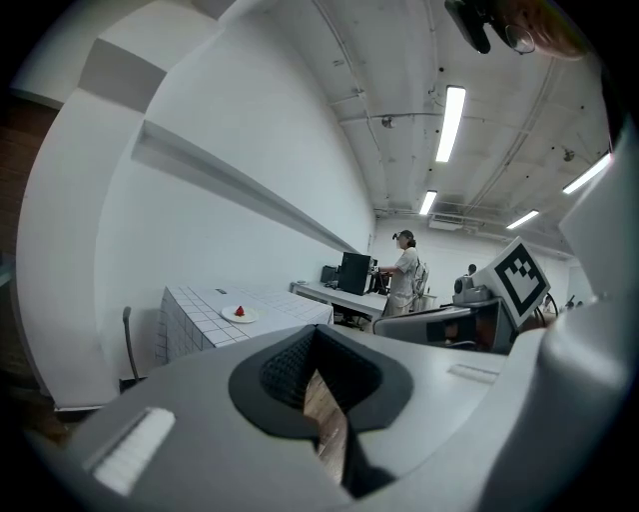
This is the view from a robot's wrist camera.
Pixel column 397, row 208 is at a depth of 430 centimeters.
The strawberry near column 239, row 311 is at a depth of 59 centimeters.
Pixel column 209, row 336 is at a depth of 39 centimeters.
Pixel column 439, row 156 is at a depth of 164 centimeters.
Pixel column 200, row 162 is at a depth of 62 centimeters.
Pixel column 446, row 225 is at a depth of 375 centimeters.
